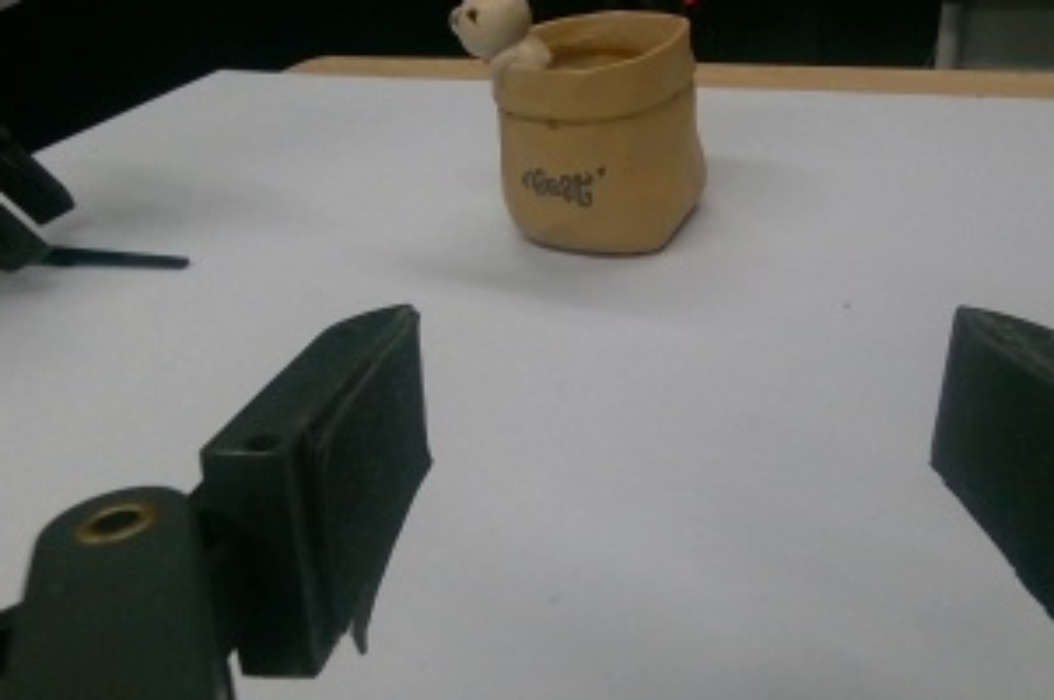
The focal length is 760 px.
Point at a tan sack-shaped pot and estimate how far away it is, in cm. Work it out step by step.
Pixel: (597, 120)
Opposite edges: (501, 147), (696, 124)
Apparent span = sqrt((696 - 501)**2 + (147 - 124)**2) = 196 px
Physical span ~ 7.5 cm
Depth = focal length * physical span / apparent span = 760 * 7.5 / 196 = 29.1 cm
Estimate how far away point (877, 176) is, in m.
0.33
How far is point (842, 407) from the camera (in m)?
0.22
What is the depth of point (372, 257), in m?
0.34
